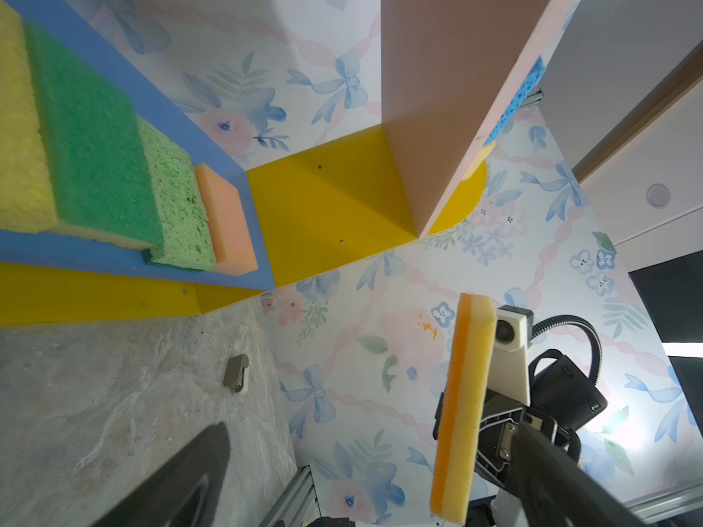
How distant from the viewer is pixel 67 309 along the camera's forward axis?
0.305 m

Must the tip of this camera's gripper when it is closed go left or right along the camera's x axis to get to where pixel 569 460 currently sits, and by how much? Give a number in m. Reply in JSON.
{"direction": "right", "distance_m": 0.051}

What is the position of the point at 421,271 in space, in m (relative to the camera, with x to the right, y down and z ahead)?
(0.199, 0.023, 0.821)

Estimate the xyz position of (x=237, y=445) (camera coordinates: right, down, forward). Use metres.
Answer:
(-0.192, 0.291, 0.511)

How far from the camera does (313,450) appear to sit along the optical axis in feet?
2.528

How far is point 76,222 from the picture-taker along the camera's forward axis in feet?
0.573

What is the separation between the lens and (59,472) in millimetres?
266

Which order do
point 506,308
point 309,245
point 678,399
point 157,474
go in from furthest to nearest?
1. point 678,399
2. point 309,245
3. point 506,308
4. point 157,474

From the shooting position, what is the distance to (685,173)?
4.792 feet

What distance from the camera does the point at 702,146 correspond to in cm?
135.5

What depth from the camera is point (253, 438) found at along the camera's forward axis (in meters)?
0.564

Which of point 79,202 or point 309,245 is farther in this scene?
point 309,245

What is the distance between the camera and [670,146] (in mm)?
1473

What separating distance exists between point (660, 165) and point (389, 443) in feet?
6.687

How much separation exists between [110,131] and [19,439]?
240 millimetres

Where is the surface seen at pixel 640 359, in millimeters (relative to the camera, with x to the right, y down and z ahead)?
(710, 220, 674)

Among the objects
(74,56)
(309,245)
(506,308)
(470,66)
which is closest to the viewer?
(470,66)

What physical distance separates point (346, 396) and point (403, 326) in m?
0.234

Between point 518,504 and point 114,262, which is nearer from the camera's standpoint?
point 114,262

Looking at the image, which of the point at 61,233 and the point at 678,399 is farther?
the point at 678,399

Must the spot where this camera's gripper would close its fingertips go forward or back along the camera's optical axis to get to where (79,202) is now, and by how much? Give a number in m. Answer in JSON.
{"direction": "forward", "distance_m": 0.085}

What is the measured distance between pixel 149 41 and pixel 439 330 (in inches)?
31.41

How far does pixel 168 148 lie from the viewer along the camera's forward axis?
11.08 inches

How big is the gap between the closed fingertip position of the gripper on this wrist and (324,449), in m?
0.788

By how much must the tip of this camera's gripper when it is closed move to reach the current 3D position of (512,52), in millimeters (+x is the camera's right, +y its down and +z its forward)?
(67, -142, 37)

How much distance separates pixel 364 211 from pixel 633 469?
2.790 ft

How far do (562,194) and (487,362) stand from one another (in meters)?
0.862
